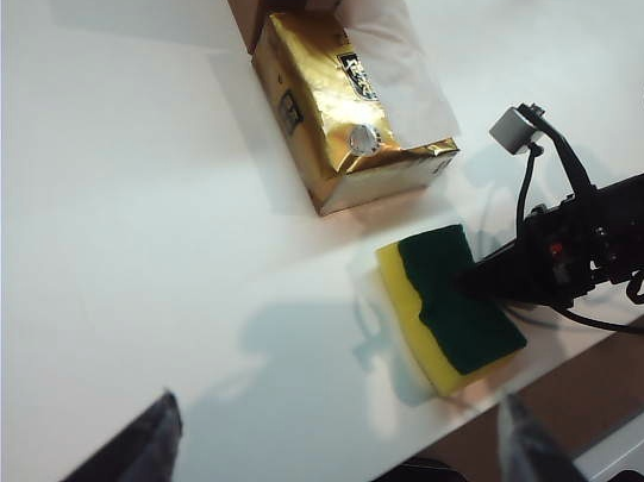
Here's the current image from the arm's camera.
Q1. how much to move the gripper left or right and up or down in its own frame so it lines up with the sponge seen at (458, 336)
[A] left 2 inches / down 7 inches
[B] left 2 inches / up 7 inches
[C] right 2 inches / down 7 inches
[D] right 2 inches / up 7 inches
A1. C

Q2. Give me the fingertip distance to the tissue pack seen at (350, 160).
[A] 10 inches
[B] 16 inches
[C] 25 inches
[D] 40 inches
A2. A

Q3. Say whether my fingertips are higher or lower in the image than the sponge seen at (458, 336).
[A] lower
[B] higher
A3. A

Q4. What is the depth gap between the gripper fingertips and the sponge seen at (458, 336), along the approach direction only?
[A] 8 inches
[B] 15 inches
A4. A

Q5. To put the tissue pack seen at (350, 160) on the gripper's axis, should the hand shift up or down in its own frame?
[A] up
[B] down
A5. B

